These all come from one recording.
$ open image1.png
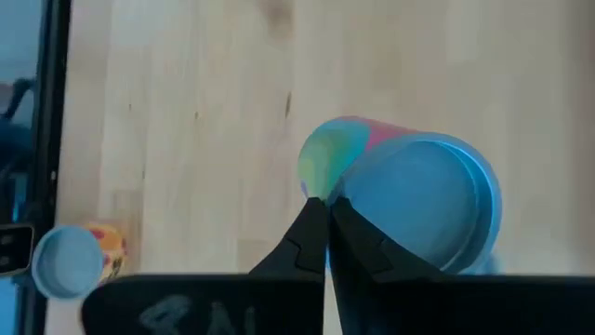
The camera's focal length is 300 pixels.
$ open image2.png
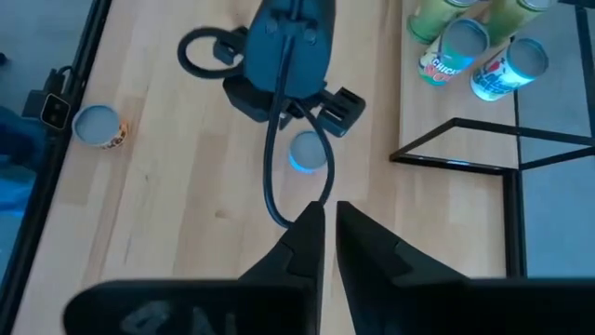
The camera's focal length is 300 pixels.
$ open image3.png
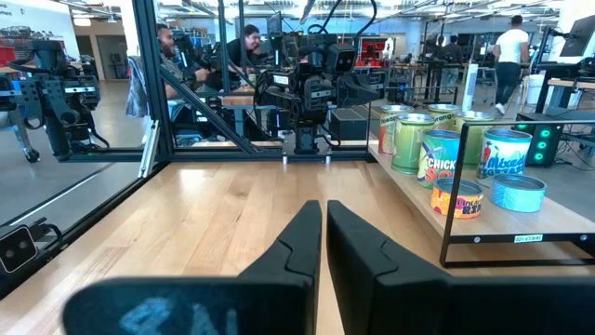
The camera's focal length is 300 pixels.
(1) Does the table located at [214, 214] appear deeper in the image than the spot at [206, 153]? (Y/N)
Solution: N.
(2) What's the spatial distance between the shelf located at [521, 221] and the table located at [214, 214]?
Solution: Approx. 44.6 cm.
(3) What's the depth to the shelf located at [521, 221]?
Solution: Approx. 38.2 cm.
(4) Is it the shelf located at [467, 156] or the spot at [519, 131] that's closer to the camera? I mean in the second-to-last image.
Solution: The spot at [519, 131].
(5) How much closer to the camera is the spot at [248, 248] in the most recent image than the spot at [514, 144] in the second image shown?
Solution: 7.4 cm.
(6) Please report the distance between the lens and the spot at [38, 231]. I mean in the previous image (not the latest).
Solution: Approx. 42.6 cm.
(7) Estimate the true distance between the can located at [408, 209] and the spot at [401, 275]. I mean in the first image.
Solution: Approx. 6.2 cm.
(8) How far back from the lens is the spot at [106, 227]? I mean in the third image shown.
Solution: Approx. 47.4 cm.
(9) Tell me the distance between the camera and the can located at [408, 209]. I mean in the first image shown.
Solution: Approx. 11.5 cm.
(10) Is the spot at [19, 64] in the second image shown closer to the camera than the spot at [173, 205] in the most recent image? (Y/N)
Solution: N.
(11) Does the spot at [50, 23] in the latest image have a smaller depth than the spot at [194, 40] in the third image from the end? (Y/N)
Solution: N.
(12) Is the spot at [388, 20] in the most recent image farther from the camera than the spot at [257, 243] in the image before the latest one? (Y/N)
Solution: Y.
